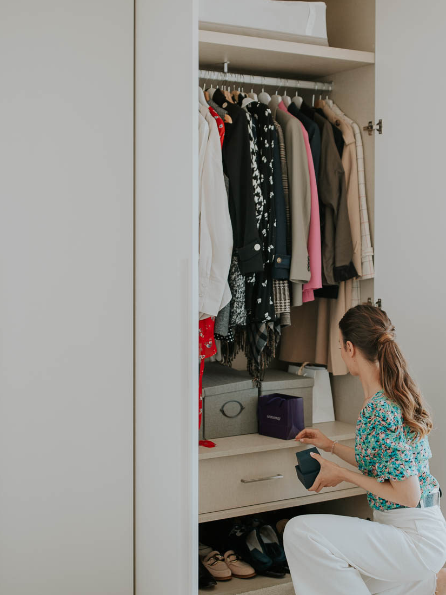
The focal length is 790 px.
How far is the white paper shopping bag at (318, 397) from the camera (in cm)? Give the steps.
Endpoints: (304, 362), (332, 421)
Real size ≈ 28.7 cm
Apparent size = sqrt((332 - 304)^2 + (421 - 362)^2) = 65 px
Distance from the camera = focal length * real size / apparent size = 790 * 28.7 / 65 = 348.8 cm
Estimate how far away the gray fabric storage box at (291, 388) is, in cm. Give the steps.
Endpoints: (304, 375), (304, 426)
Real size ≈ 21.3 cm
Apparent size = 426 - 375 = 51 px
Distance from the camera = focal length * real size / apparent size = 790 * 21.3 / 51 = 329.9 cm
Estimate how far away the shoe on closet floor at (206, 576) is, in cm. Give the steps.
Endpoints: (200, 557), (200, 589)
Real size ≈ 12.6 cm
Apparent size = 589 - 557 = 32 px
Distance from the camera = focal length * real size / apparent size = 790 * 12.6 / 32 = 311.1 cm
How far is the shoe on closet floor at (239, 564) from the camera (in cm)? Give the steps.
Endpoints: (225, 552), (254, 576)
Real size ≈ 15.5 cm
Apparent size = sqrt((254 - 225)^2 + (576 - 552)^2) = 38 px
Distance from the camera = focal length * real size / apparent size = 790 * 15.5 / 38 = 322.2 cm
